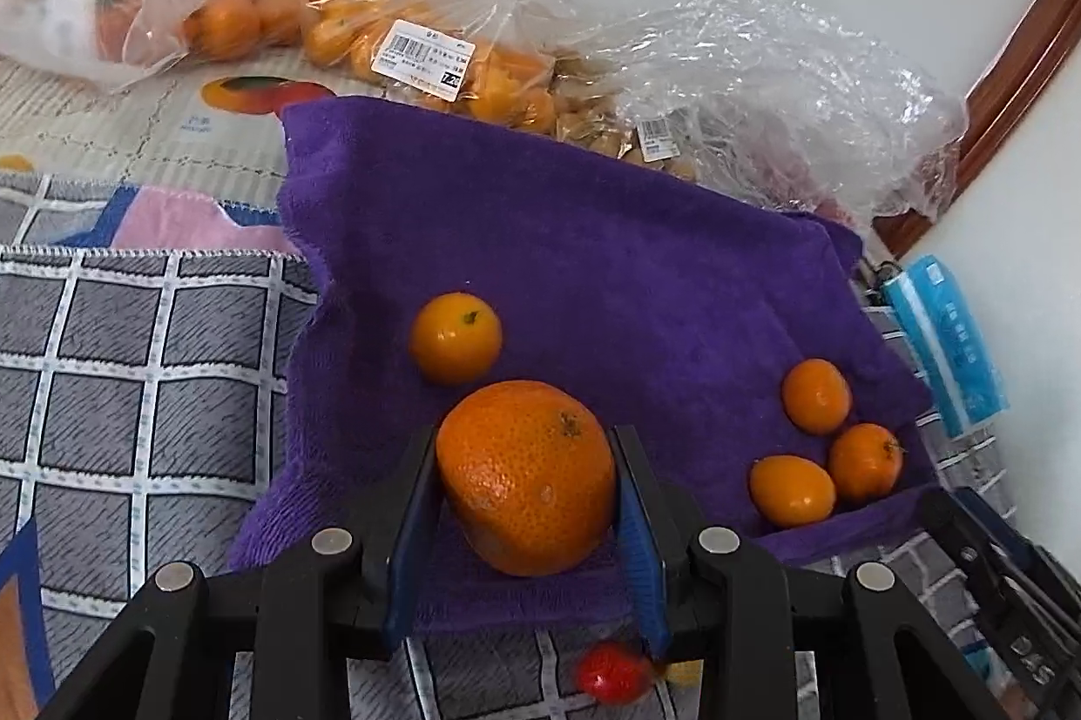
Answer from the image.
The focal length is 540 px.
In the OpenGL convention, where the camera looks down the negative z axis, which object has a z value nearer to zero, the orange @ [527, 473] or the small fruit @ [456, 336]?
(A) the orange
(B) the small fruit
A
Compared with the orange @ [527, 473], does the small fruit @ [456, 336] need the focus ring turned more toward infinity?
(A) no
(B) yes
B
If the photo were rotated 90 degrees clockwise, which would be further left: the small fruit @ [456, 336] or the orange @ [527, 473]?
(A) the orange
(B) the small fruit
A
